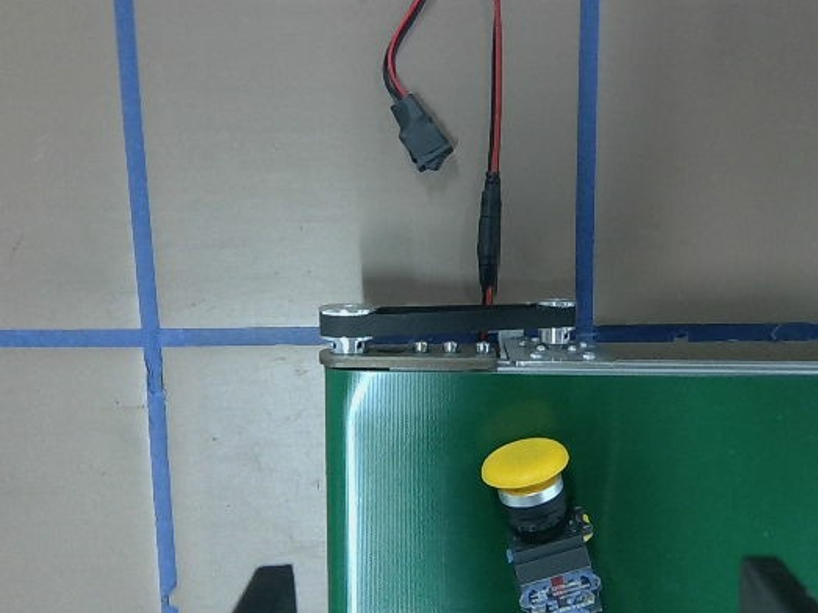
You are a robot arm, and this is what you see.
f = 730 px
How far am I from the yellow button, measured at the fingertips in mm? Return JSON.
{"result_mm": 165}
